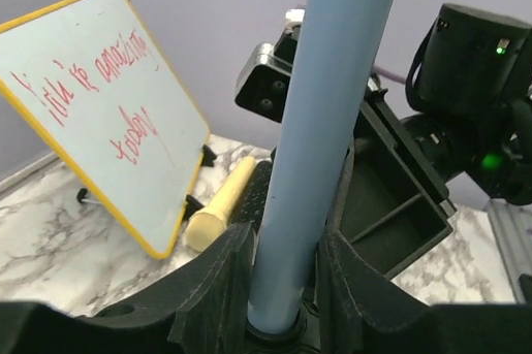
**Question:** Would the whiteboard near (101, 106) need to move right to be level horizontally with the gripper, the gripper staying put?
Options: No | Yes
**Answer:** Yes

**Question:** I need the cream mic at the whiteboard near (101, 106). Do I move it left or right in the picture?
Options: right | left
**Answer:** left

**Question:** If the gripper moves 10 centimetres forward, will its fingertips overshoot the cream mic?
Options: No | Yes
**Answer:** No

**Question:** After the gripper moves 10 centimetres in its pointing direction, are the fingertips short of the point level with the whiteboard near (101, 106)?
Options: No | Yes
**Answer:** Yes

